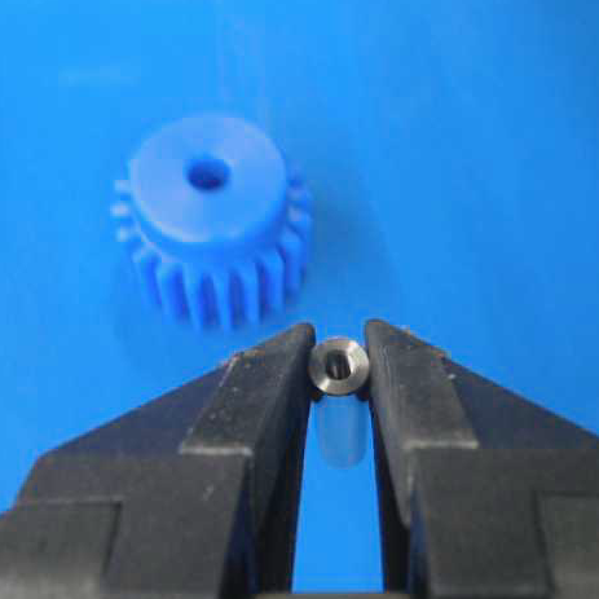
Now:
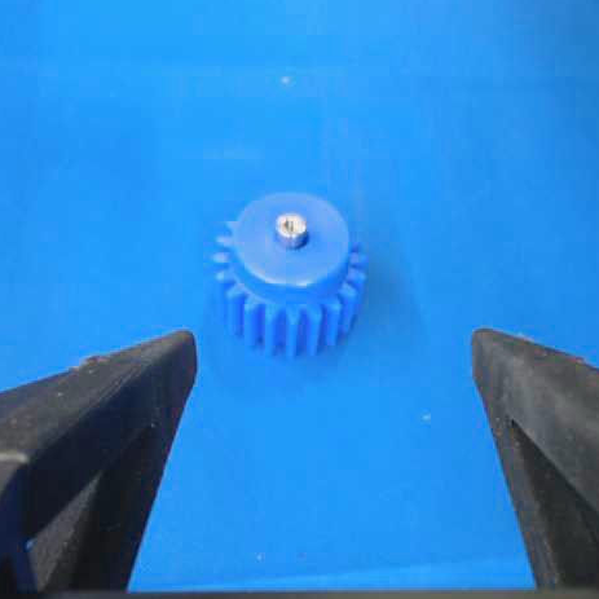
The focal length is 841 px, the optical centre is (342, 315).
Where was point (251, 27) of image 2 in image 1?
out of view
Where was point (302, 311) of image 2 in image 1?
[232, 273]
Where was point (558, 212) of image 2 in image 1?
[543, 111]
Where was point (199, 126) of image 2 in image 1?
[90, 39]
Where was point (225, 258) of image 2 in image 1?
[126, 210]
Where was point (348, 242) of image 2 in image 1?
[284, 176]
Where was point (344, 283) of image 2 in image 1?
[285, 229]
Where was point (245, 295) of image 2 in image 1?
[156, 260]
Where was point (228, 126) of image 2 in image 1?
[127, 36]
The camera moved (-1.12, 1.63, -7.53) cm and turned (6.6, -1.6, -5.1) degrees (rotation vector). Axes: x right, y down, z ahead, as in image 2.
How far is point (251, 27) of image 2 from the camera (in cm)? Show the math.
Same point in image 1: out of view, so can't triangulate
Estimated depth ≈ 48.4 cm
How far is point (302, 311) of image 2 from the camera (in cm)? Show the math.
Same point in image 1: (232, 273)
Lens distortion: small
Without the rotation = (232, 273) rotated by (-6.6, 1.6, 5.1) degrees = (256, 361)
Disparity in y = 361 − 311 = 50 px
Pixels from centre = 361 − 315 = 46 px
Depth = (focal length × move down − pixels from centre × move ahead) ÷ disparity = (841 × 1.63 − 46 × (-7.53)) ÷ 50 = (1370.83 − (-346.38)) ÷ 50 = 1717.21 ÷ 50 = 34.3 cm
